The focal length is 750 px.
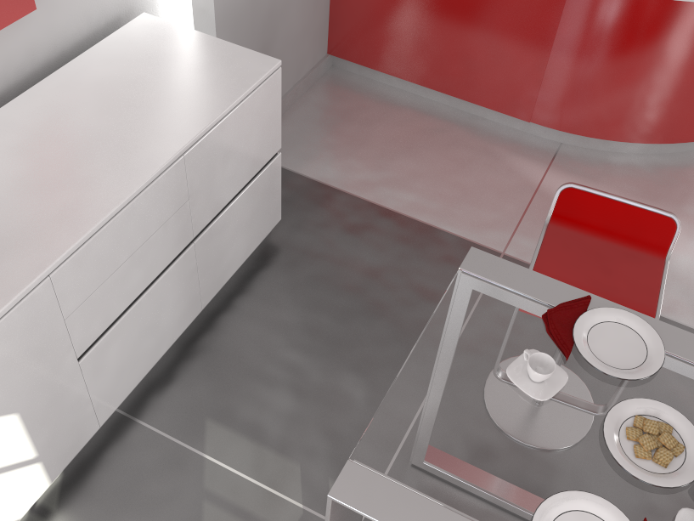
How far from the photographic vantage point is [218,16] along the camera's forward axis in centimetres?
314

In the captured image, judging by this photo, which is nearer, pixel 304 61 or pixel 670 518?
pixel 670 518

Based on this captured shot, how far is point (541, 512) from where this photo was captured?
145 centimetres

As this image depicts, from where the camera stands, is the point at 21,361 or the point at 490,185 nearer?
the point at 21,361

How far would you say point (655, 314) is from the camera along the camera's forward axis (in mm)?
2199

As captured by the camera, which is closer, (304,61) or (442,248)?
(442,248)

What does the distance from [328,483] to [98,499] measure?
762 millimetres

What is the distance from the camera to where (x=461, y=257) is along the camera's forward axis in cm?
335

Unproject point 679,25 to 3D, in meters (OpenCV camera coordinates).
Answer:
(1.50, -1.06, 3.40)

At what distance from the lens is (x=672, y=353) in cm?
177

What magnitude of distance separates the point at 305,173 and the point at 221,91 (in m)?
1.13

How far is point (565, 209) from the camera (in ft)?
7.97

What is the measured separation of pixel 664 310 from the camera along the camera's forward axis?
3.21m

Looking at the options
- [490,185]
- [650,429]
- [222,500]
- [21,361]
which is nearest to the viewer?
[650,429]

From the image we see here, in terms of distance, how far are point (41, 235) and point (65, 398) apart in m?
0.53

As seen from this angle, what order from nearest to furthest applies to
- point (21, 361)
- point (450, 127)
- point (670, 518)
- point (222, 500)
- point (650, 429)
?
point (670, 518) < point (650, 429) < point (21, 361) < point (222, 500) < point (450, 127)

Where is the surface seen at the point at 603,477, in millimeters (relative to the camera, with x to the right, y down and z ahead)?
(526, 444, 1528)

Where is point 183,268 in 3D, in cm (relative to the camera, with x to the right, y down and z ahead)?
(-58, 3, 265)

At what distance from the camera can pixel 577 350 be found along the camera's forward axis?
175cm

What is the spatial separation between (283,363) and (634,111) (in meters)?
2.19

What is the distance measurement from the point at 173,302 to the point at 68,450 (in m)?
0.60

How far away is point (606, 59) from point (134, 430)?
8.77 ft

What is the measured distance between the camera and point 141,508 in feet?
8.05
